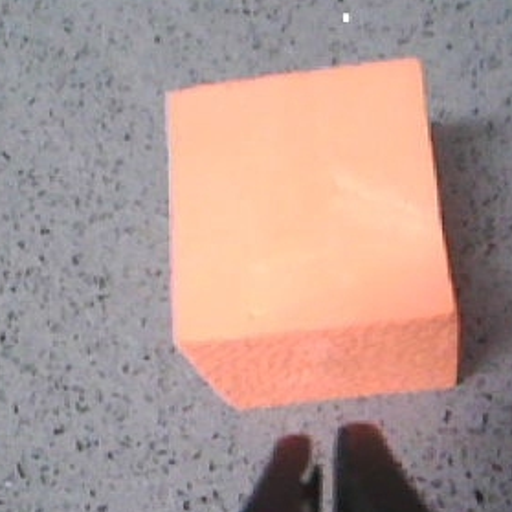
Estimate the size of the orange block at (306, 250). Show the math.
True size ~ 8.2 cm
Endpoints: (287, 74), (323, 398)
Size in the image = sqrt((323 - 287)**2 + (398 - 74)**2) = 326 px
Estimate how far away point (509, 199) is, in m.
0.26
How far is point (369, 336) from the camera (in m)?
0.19
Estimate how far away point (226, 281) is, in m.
0.19
